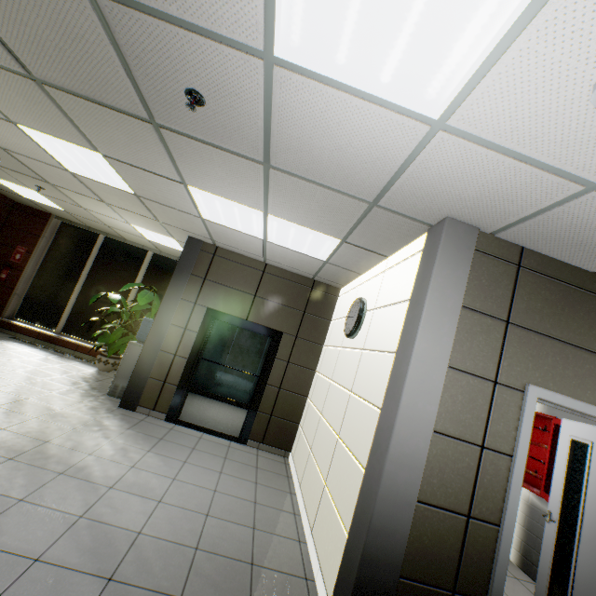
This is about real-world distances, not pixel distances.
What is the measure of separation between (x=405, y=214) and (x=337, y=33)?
156 cm

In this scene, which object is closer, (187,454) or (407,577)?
(407,577)

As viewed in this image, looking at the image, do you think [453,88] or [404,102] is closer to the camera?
[453,88]

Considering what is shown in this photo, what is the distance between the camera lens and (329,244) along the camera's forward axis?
12.8 feet

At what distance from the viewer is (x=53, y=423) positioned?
12.7 ft

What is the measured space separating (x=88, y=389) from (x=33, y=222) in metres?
5.53

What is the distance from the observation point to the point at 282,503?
3768mm

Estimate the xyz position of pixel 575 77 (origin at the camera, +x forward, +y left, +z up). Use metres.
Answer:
(1.25, -1.17, 0.92)

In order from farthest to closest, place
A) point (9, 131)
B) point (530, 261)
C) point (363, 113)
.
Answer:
point (9, 131), point (530, 261), point (363, 113)

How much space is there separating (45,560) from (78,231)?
8.45 meters

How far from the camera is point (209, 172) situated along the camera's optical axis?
3053 millimetres

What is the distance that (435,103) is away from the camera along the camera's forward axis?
1558mm

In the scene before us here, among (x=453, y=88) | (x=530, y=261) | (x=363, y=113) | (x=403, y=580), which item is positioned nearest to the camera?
(x=453, y=88)

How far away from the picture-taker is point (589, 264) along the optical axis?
2498mm

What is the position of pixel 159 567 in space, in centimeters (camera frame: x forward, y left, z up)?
(226, 105, -204)

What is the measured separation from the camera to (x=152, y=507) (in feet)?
9.48

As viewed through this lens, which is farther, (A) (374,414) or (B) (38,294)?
(B) (38,294)

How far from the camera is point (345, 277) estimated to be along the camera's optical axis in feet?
16.6

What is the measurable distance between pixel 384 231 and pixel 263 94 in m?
1.74

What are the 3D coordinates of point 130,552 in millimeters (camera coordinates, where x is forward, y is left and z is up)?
(2307, 1294, -1971)

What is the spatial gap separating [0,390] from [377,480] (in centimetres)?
534

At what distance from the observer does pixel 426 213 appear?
2.54 meters

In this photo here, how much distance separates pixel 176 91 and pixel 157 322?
4207mm
